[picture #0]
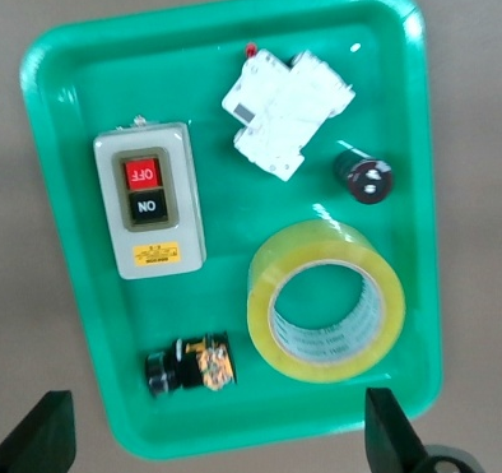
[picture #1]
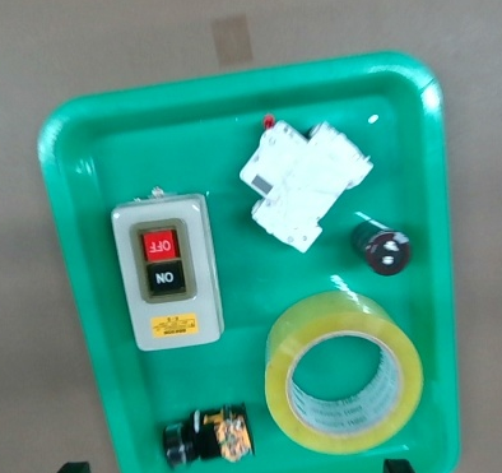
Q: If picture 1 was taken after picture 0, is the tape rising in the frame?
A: no
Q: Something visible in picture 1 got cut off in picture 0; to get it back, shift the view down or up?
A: up
